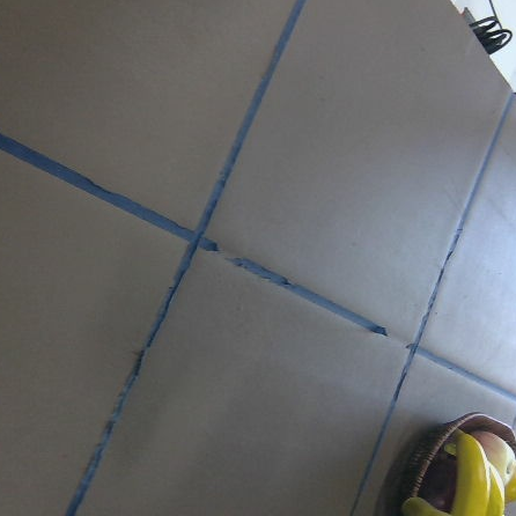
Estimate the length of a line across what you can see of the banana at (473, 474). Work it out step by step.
Actual size: about 4.1 cm
Edge pixels: (457, 473), (488, 475)
Size in the image = sqrt((488 - 457)^2 + (475 - 473)^2) = 31 px
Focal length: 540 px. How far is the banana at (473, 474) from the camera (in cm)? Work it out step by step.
Distance from the camera = focal length * actual size / size in the image = 540 * 4.1 / 31 = 71.4 cm
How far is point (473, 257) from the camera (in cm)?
79.0
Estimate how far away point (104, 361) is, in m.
0.44
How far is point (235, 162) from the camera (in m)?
0.49
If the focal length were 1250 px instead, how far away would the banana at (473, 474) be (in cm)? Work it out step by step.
Distance from the camera = focal length * actual size / size in the image = 1250 * 4.1 / 31 = 165.3 cm
